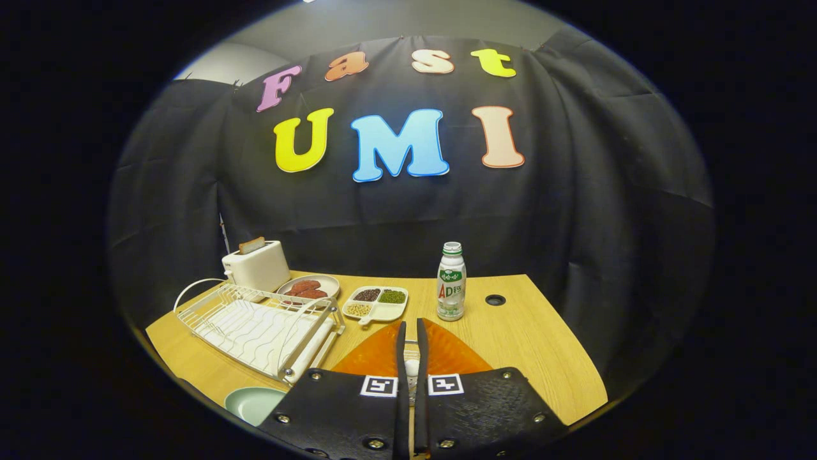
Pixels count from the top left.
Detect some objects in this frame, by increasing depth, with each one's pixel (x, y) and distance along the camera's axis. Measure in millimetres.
- white green bottle: [451, 275]; 401 mm
- divided white tray: [387, 312]; 464 mm
- bread slice: [246, 248]; 496 mm
- white toaster: [266, 268]; 525 mm
- white round plate: [329, 284]; 607 mm
- blue letter M: [419, 133]; 660 mm
- yellow letter U: [288, 161]; 708 mm

